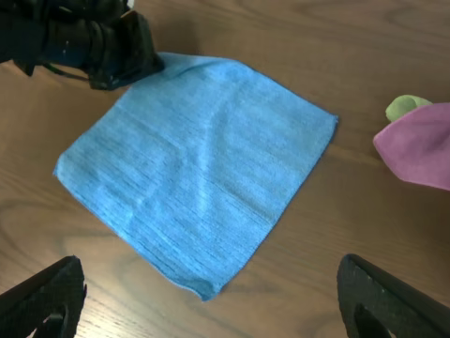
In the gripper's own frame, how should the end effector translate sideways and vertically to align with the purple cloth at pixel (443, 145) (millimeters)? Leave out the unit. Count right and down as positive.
(271, 50)

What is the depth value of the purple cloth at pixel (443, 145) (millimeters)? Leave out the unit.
346

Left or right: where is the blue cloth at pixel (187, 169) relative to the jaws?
left

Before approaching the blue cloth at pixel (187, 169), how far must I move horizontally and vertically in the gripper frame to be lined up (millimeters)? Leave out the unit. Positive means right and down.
(-28, 104)

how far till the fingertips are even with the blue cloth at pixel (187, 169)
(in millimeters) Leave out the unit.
305

